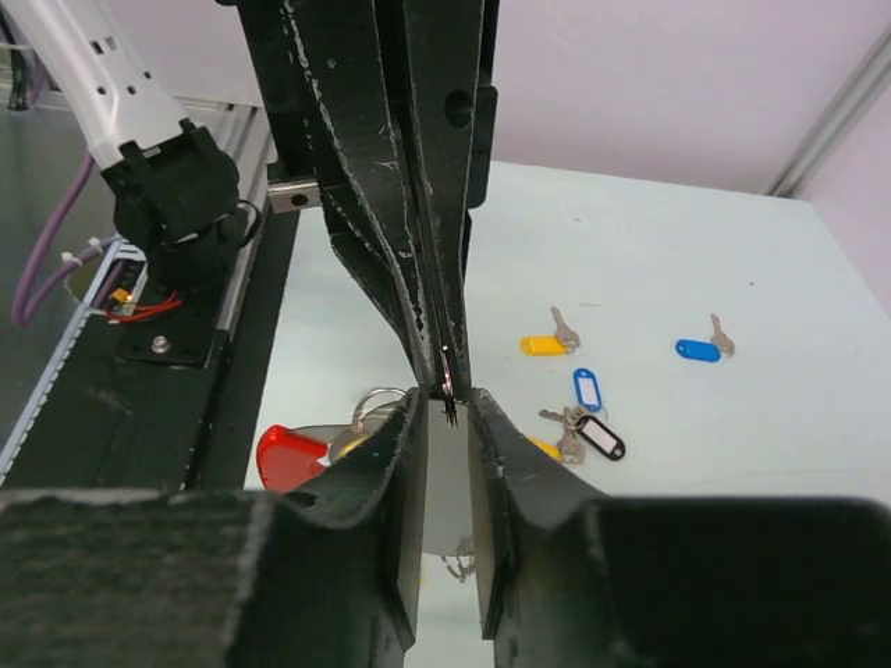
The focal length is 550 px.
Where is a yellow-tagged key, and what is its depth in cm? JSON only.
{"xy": [533, 344], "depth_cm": 52.6}
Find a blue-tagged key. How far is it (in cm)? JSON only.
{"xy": [700, 351], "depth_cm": 55.7}
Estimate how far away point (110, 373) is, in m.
0.434
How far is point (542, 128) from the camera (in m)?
0.738
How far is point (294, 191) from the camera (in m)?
0.193
